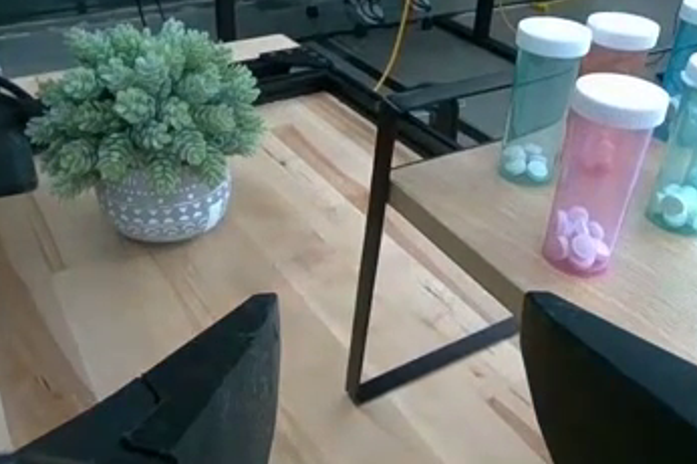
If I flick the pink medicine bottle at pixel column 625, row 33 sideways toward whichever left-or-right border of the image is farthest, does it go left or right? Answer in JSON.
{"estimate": "left"}

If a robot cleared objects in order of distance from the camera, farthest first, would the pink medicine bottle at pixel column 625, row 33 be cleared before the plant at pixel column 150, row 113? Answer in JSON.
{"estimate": "no"}

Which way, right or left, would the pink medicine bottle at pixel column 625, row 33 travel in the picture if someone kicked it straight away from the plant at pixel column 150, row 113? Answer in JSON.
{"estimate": "right"}

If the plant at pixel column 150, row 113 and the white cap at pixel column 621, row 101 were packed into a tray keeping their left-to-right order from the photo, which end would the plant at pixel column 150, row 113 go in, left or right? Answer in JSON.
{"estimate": "left"}

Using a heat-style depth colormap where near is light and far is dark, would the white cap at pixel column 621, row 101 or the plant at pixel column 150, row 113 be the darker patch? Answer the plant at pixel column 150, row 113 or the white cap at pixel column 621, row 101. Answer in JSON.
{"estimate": "the plant"}

